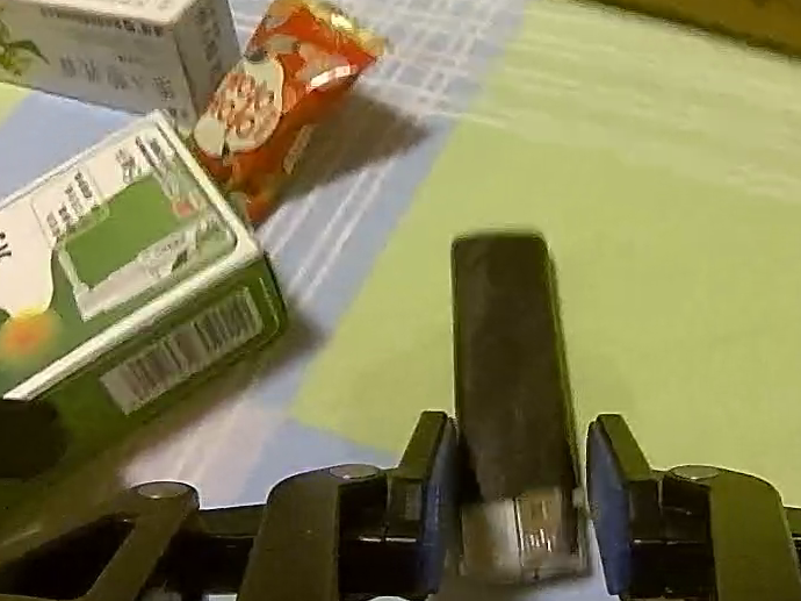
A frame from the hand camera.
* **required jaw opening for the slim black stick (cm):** 2
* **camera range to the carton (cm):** 17
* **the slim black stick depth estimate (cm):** 18
